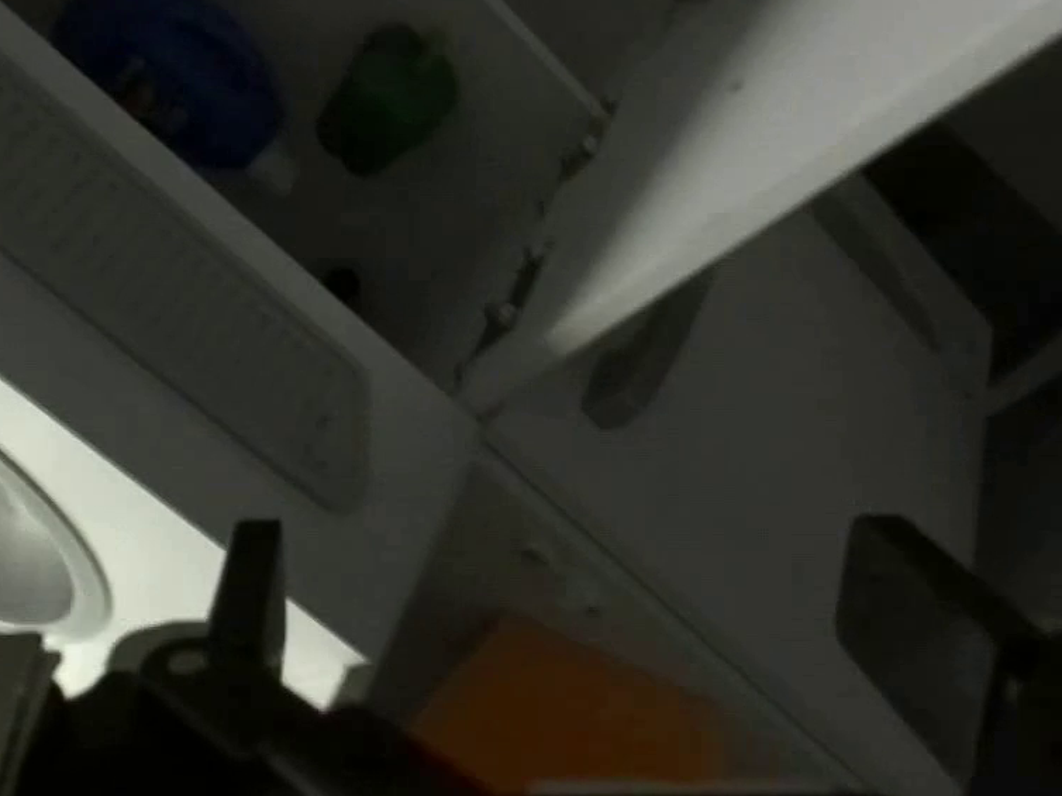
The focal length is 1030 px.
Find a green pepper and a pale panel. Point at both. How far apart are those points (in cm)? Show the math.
Green pepper: at (390, 97), depth ≈ 42.5 cm
Pale panel: at (823, 97), depth ≈ 24.0 cm
Difference in the image plane ≈ 11.8 cm
Depth difference = 42.5 − 24.0 = 18.5 cm
Total distance = √(difference in the image plane² + depth difference²) = √(11.8² + 18.5²) = 21.9 cm
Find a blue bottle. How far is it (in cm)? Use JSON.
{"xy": [176, 62], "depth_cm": 44.4}
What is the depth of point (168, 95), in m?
0.45
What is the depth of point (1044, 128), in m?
0.33
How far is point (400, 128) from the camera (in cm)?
43.2
